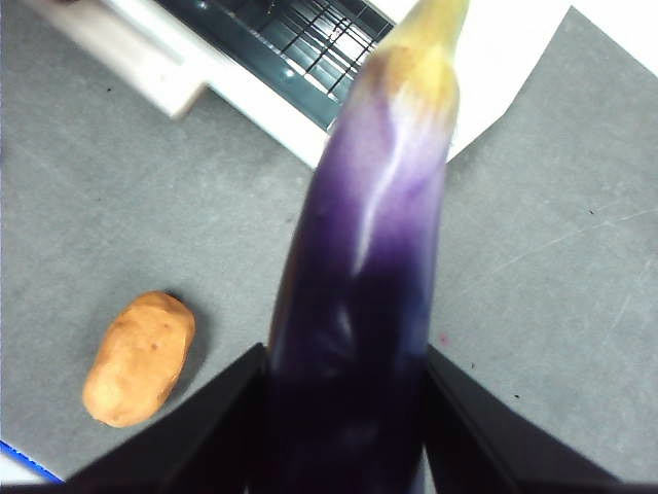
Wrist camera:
### Let me know whether pixel (622, 183) is farther from the camera than 1000 millimeters. Return a boolean.
False

### Range to pixel (518, 178)? Measure in millimetres.
527 millimeters

### what is distance between the purple eggplant at (361, 287) and pixel (615, 144)
Measure in millimetres.
631 millimeters

### Depth-wise, how much farther is pixel (571, 16) than the purple eggplant at (361, 287)? Measure in millimetres.
555 millimeters

### depth from camera for pixel (86, 311)
Measure in millimetres.
351 millimeters

### Is pixel (524, 234) further away from the camera than pixel (615, 144)? Return a boolean.
False

### I want to know how far pixel (226, 422) is from the camera. Measure in millimetres.
87 millimeters

### How far is pixel (86, 311) away from pixel (524, 234)? Measure in millimetres.
427 millimeters

